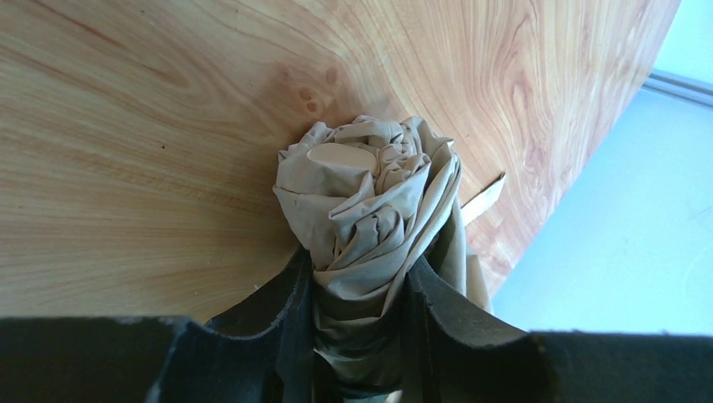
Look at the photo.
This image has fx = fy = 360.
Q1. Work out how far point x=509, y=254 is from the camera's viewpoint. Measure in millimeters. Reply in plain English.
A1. The depth of point x=509, y=254 is 574 mm.

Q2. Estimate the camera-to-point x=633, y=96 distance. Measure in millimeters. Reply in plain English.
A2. The camera is separated from point x=633, y=96 by 679 mm.

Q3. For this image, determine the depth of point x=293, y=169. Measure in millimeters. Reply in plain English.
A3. The estimated depth of point x=293, y=169 from the camera is 109 mm.

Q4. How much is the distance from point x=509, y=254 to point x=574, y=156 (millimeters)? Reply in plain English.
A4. As the crow flies, point x=509, y=254 to point x=574, y=156 is 178 mm.

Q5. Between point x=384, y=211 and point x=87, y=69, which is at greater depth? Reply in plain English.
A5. Of point x=384, y=211 and point x=87, y=69, the more distant from the viewpoint is point x=384, y=211.

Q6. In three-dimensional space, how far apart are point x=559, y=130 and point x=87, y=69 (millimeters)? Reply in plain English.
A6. The segment joining point x=559, y=130 and point x=87, y=69 has a length of 414 mm.

